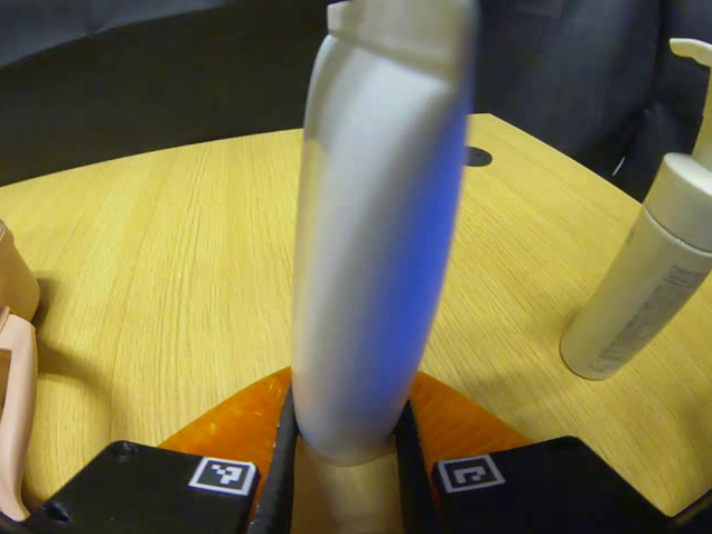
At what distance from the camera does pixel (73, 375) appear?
~14.7 cm.
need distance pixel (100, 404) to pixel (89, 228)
~18.7 cm.
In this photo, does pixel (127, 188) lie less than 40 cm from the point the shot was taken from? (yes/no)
Yes.
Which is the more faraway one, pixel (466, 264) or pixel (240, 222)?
Pixel (240, 222).
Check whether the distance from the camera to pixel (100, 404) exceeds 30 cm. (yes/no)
No.
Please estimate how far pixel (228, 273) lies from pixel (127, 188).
~18.7 cm.
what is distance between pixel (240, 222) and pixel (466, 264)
~16.8 cm.
